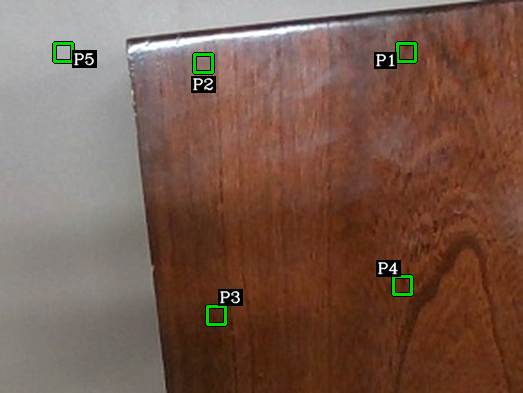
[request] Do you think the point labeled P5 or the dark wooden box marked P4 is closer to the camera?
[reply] The dark wooden box marked P4
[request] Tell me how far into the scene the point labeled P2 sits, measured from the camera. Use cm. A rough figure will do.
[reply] Approx. 33 cm
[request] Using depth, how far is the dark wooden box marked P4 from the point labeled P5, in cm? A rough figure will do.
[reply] Approx. 31 cm
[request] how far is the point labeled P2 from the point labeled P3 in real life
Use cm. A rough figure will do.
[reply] Approx. 13 cm
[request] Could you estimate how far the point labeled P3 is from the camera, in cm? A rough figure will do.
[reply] Approx. 35 cm
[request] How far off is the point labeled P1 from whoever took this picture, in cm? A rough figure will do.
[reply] Approx. 34 cm
